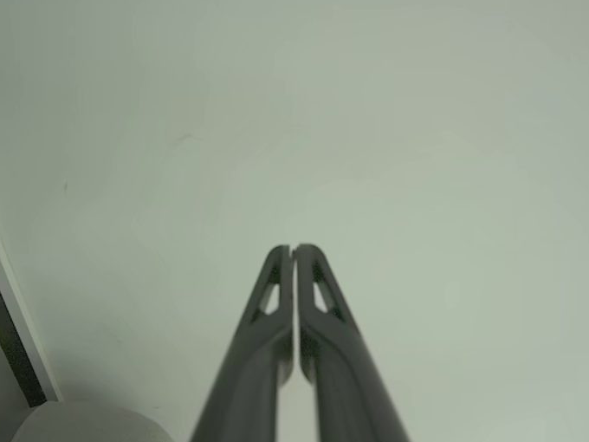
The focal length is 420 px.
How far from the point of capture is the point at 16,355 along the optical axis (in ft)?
2.393

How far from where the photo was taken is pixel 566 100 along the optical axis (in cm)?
53.7

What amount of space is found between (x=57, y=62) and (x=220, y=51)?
7.89 inches

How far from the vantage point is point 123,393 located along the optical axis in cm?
78.7

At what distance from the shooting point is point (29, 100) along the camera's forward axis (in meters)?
0.524

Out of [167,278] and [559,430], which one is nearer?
[167,278]

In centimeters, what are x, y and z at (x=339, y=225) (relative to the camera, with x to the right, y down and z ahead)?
(6.6, 0.8, 61.8)

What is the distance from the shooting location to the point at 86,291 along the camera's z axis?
67.0 centimetres

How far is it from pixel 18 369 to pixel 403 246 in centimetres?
71.5

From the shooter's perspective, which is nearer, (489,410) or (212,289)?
(212,289)

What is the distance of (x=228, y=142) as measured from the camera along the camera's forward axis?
55.4 cm

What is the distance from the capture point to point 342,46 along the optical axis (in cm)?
50.1

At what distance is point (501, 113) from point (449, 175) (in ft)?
0.327

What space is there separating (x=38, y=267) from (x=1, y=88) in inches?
10.89

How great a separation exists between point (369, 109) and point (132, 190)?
13.35 inches

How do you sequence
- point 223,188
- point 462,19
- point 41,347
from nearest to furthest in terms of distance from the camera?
point 462,19, point 223,188, point 41,347

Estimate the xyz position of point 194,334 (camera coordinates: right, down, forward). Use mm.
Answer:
(-170, 194, 715)

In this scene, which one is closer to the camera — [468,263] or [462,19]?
[462,19]

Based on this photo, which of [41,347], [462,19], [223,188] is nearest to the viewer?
[462,19]

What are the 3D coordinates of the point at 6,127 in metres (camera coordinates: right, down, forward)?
(-0.379, -0.123, 0.539)

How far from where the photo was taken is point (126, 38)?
491 mm

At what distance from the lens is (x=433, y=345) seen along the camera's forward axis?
73.2 cm

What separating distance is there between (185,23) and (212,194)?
0.219 m
